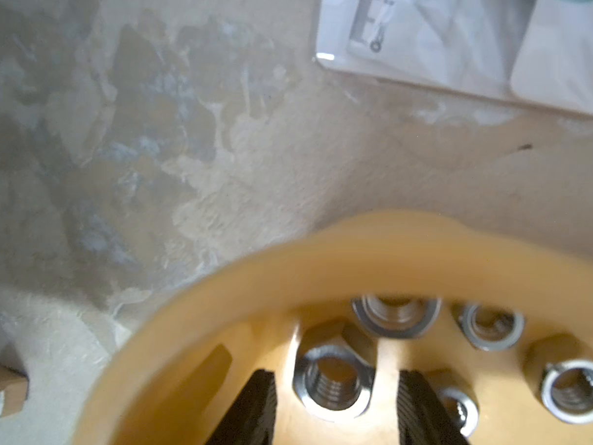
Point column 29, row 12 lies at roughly 4 in from the camera.
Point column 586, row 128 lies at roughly 3 in from the camera.
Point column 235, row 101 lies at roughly 4 in from the camera.
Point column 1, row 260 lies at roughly 6 in from the camera.
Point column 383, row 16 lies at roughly 3 in from the camera.
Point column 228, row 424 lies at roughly 3 in from the camera.
